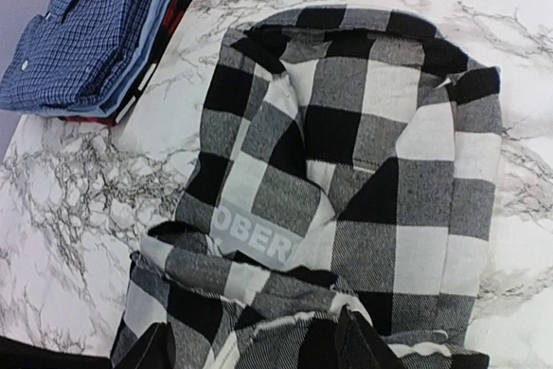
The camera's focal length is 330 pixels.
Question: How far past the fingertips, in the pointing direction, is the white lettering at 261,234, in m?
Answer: 0.106 meters

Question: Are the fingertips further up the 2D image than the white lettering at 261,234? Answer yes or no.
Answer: no

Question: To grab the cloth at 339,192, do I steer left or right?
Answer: right

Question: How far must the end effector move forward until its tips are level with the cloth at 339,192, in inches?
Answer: 4.8 inches

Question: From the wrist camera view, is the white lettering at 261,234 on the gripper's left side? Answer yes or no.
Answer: no

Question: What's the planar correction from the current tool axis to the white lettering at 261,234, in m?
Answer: right: 0.011 meters, down: 0.038 meters

